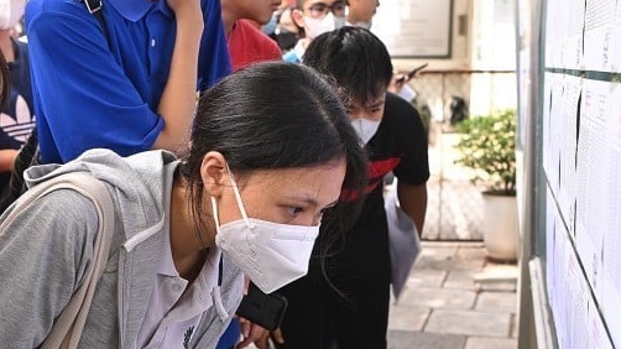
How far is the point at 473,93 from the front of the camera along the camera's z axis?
24.0 ft

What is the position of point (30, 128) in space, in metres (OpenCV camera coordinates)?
(-1.00, -0.17, 2.93)

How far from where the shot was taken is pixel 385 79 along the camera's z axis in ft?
9.25

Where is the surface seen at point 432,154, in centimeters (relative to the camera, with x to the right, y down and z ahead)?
(138, -23, 936)

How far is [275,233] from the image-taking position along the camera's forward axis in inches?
63.0

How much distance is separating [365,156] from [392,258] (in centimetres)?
145

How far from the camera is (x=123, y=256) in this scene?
55.7 inches

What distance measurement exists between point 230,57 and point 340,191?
2.53ft

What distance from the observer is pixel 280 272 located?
168cm

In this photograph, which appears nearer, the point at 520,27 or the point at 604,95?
the point at 604,95

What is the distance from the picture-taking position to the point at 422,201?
10.7ft

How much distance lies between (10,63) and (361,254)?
1.50 m

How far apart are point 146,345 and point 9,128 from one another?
1541 mm

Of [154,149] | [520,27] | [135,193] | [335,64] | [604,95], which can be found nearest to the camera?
[604,95]

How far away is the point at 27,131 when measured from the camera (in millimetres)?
2909

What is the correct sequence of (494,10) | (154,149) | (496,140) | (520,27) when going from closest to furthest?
(154,149) → (520,27) → (496,140) → (494,10)

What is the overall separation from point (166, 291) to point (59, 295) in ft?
1.01

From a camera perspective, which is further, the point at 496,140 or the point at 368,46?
the point at 496,140

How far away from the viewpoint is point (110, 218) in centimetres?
139

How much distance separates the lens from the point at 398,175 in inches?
126

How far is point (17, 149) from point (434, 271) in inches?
149

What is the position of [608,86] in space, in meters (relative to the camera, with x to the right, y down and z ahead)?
(0.35, -0.10, 0.97)

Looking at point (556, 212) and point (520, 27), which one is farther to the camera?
point (520, 27)
